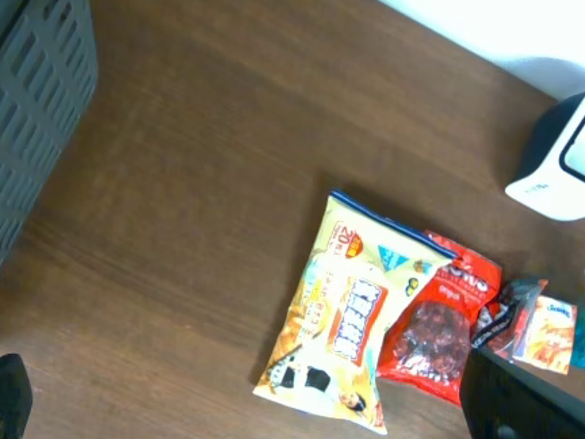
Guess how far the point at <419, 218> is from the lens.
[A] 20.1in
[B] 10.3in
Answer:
A
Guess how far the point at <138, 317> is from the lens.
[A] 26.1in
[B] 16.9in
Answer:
B
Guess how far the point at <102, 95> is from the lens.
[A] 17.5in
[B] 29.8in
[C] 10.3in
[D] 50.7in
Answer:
A
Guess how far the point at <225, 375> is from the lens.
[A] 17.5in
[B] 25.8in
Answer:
A
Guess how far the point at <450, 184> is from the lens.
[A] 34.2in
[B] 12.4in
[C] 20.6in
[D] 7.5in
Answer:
C
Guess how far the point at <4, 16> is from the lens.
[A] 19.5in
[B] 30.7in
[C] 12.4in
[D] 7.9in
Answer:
D
